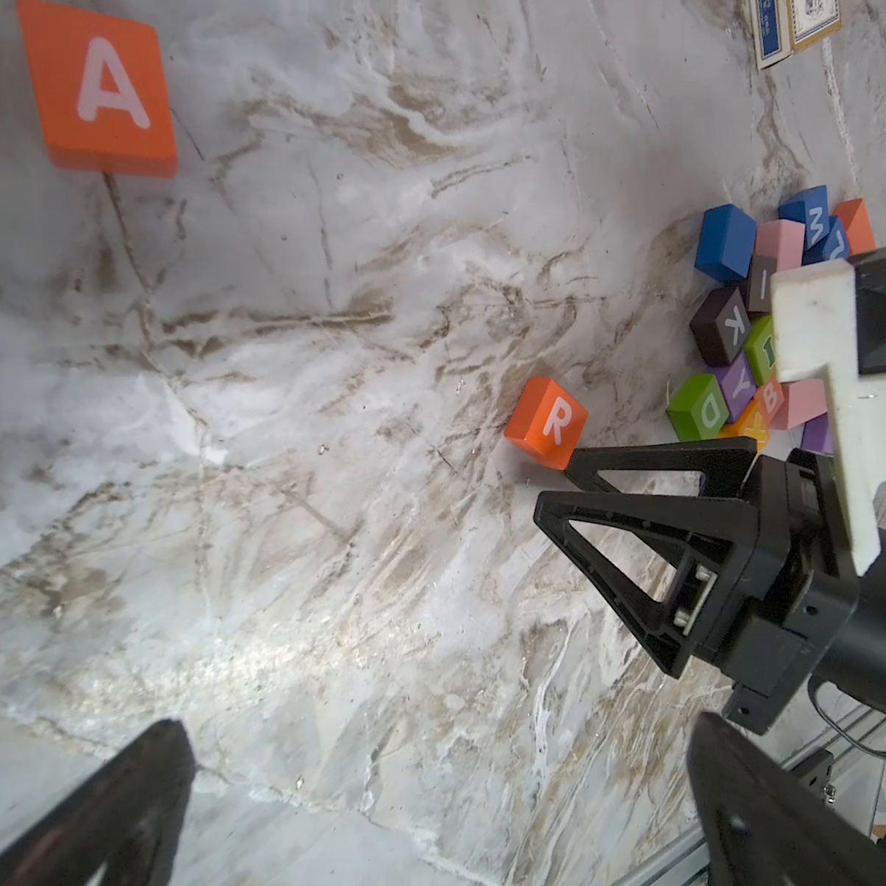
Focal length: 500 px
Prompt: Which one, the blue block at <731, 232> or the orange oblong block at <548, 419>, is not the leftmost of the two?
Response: the blue block

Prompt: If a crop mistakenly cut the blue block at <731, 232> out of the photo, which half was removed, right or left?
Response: right

